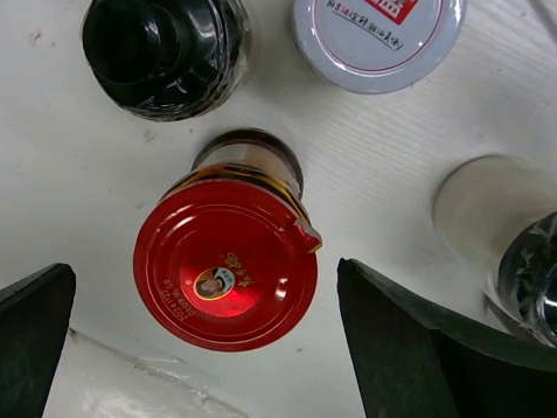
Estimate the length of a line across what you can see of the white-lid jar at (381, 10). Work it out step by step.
Actual size ~ 6.0 cm
Endpoints: (293, 10), (465, 10)
Size in pixels = 465 - 293 = 172 px
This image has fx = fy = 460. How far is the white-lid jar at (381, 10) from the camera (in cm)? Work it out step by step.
Distance = focal length * actual size / size in pixels = 460 * 6.0 / 172 = 16.0 cm
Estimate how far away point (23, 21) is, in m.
0.27
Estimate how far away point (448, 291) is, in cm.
29.7
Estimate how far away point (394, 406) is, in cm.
10.2
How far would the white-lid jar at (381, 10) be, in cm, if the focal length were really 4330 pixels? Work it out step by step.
Distance = focal length * actual size / size in pixels = 4330 * 6.0 / 172 = 151.0 cm
